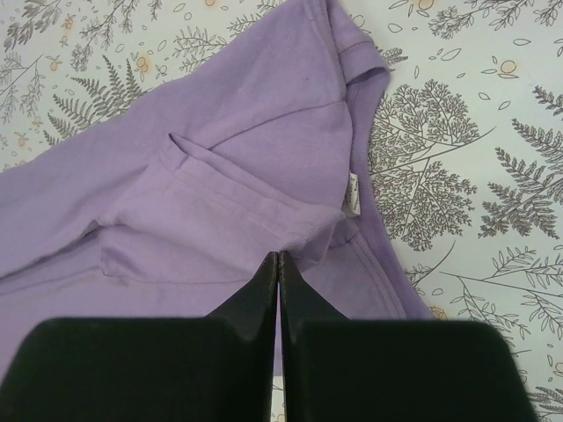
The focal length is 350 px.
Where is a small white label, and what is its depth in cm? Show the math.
Position in the image: (350, 208)
Edge pixels: (351, 173), (351, 216)
Span in pixels = 216 − 173 = 43 px
Actual span ≈ 2.8 cm
Distance = focal length × actual span / span in pixels = 350 × 2.8 / 43 = 22.8 cm
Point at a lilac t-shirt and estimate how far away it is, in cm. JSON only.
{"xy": [149, 215], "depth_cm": 26.5}
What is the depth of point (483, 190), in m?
0.207
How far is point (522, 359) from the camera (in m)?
0.208
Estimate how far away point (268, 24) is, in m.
0.228
